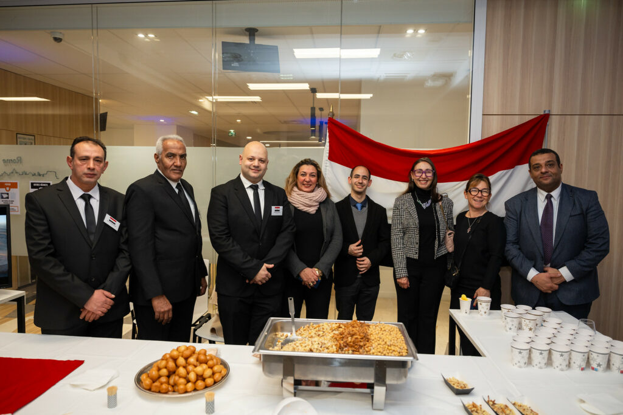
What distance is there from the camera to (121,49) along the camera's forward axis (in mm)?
3924

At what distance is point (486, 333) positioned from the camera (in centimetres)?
200

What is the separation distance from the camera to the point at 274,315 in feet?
8.63

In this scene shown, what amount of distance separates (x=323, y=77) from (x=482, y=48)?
1.59 meters

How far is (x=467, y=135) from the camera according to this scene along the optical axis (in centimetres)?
363

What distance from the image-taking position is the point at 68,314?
209cm

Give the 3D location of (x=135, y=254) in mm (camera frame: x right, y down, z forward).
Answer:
(-1129, 300, 2301)

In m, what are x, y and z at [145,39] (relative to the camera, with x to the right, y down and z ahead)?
(-1.81, -1.82, 3.90)

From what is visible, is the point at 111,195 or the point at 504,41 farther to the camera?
the point at 504,41

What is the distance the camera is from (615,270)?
11.5 feet

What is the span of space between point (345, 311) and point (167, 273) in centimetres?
146

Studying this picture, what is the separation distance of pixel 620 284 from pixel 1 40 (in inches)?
278

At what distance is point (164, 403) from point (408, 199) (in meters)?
2.31

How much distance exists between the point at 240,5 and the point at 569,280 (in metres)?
3.96

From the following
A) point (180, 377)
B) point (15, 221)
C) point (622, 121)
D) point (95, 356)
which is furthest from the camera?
point (15, 221)

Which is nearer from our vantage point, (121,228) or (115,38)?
(121,228)

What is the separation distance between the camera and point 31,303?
178 inches

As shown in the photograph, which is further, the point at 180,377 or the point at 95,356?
the point at 95,356

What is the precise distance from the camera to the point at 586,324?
196 cm

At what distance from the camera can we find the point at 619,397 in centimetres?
141

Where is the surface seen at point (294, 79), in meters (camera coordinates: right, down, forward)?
(-0.18, -1.36, 3.81)

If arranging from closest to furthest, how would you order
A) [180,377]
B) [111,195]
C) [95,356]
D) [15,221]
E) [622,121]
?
[180,377] → [95,356] → [111,195] → [622,121] → [15,221]

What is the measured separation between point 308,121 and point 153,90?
1.74 m
